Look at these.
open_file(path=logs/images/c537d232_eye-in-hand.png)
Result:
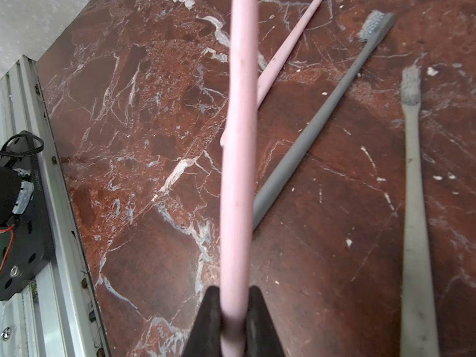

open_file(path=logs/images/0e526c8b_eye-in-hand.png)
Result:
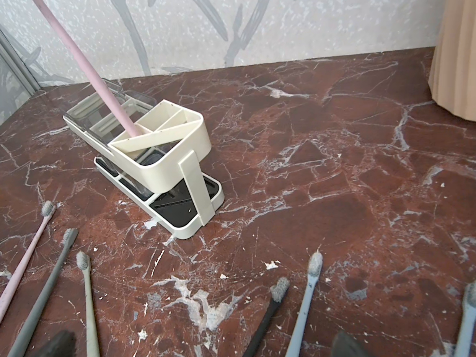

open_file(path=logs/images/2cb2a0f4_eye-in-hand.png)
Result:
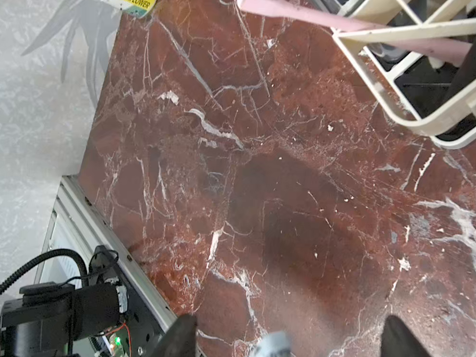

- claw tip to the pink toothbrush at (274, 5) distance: 13.4 centimetres
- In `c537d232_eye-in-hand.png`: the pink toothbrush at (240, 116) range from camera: 7.2 centimetres
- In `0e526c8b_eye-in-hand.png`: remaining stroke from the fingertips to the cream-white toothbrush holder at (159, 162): 15.5 centimetres
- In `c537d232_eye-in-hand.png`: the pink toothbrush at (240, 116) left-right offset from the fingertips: 0.2 centimetres to the right
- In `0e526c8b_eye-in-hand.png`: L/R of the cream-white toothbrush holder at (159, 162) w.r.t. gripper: left
